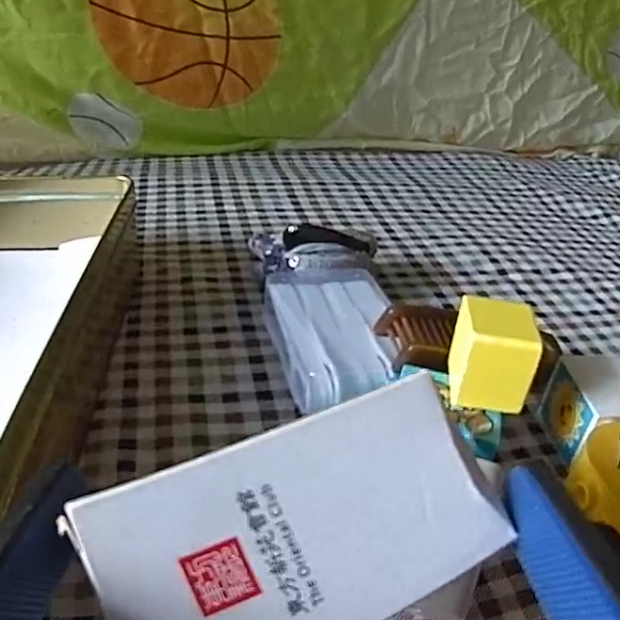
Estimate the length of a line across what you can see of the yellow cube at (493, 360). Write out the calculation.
Actual size: about 3.7 cm
Edge pixels: (486, 408), (503, 300)
Apparent size = sqrt((503 - 486)^2 + (408 - 300)^2) = 109 px
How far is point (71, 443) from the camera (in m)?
0.18
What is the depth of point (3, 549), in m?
0.08
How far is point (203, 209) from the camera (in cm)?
39.6
